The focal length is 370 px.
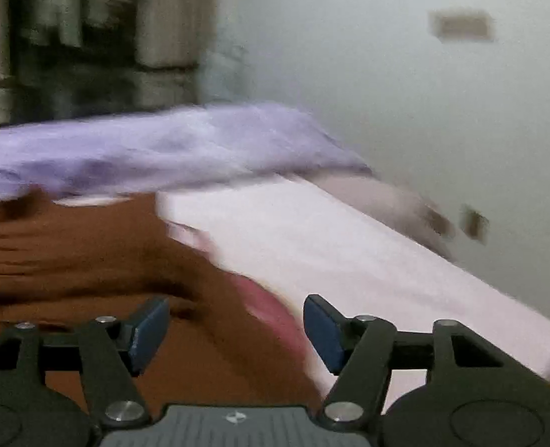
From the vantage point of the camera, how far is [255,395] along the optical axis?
0.750 ft

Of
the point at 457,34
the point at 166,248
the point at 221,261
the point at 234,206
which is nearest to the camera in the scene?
the point at 166,248

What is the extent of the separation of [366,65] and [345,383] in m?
1.624

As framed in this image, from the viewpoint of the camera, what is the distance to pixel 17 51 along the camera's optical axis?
2.377 m

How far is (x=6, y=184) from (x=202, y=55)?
7.518 ft

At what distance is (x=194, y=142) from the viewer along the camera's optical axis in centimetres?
87.2

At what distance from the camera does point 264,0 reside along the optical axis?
2.044 metres

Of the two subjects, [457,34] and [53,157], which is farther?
[457,34]

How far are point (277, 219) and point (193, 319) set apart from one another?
0.995 ft

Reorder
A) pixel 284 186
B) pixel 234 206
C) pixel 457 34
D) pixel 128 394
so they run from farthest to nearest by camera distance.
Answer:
pixel 457 34 → pixel 284 186 → pixel 234 206 → pixel 128 394

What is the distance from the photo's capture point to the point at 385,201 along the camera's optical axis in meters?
0.715

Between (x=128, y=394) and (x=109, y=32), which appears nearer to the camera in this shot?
(x=128, y=394)

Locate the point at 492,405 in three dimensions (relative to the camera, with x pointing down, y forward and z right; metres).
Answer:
(0.033, 0.054, 0.041)

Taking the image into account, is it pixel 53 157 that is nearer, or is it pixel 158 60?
pixel 53 157

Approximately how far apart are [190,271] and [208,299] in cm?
5.0

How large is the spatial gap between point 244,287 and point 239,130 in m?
0.649

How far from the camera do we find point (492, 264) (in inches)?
43.16

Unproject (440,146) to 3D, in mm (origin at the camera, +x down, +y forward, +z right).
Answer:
(-274, 1232, 605)

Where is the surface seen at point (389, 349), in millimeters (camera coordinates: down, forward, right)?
(30, 83, 28)

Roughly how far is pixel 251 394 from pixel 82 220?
342 mm

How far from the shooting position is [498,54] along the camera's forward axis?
938 mm

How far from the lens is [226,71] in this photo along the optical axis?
246.3cm

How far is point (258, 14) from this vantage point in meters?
2.155
